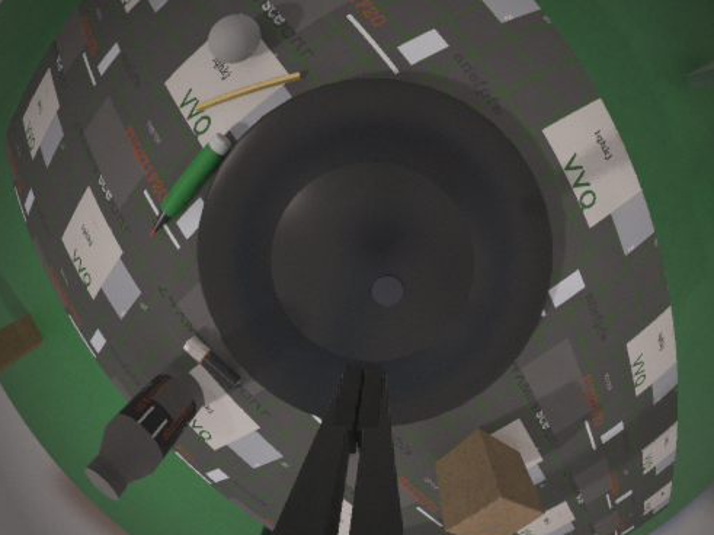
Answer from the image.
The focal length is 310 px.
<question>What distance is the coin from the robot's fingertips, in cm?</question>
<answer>Approx. 9.6 centimetres</answer>
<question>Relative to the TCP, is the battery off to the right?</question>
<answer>No</answer>
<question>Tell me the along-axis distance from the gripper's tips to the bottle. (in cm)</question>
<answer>Approx. 2.4 centimetres</answer>
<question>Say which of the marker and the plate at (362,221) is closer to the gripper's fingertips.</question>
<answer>The plate</answer>
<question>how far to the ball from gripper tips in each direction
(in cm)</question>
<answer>8.2 centimetres left, 16.1 centimetres up and 7.0 centimetres forward</answer>
